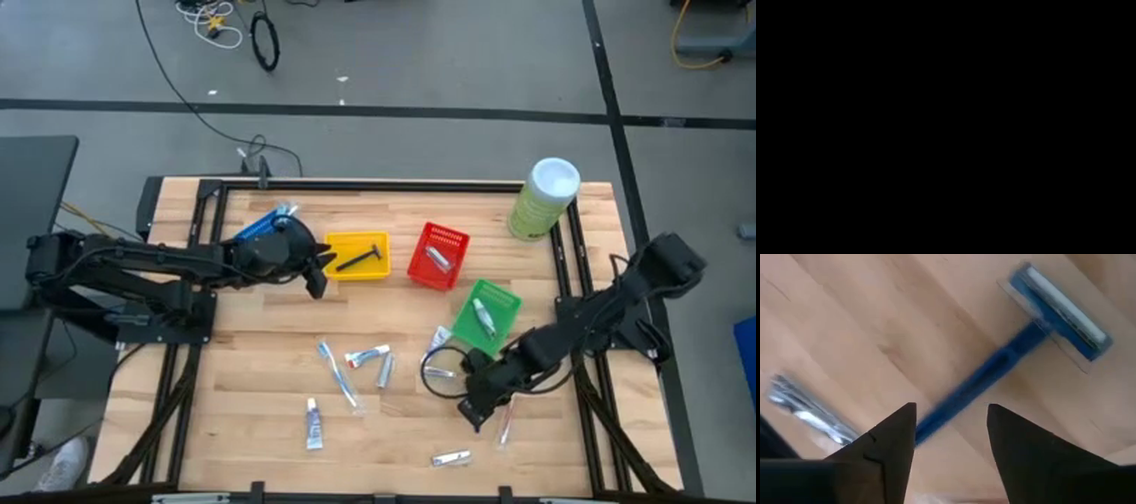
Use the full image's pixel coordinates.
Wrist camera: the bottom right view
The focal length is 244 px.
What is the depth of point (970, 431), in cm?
13.1
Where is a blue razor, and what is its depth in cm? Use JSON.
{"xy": [1026, 340], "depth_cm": 10.1}
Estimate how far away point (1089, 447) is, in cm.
10.8
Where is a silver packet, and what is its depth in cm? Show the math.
Location: (809, 410)
Edge pixels: (805, 422), (819, 400)
Apparent size = √((819 - 805)² + (422 - 400)²) = 26 px
Actual size ≈ 1.9 cm
Depth = focal length · actual size / apparent size = 244 · 1.9 / 26 = 17.8 cm
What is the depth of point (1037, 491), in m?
0.07
